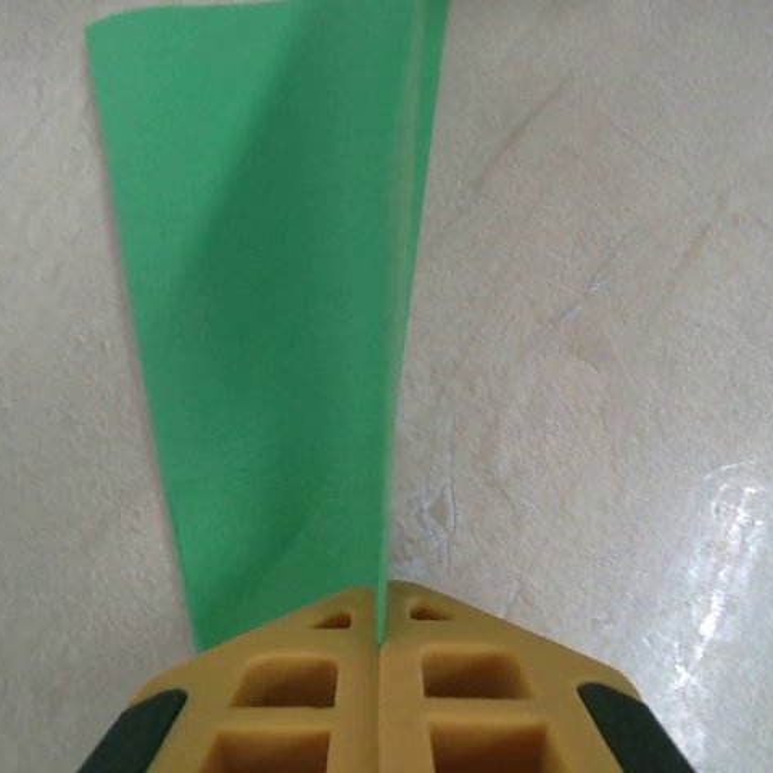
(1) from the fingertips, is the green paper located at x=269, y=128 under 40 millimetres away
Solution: No.
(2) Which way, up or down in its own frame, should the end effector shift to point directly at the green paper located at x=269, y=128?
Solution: Up.
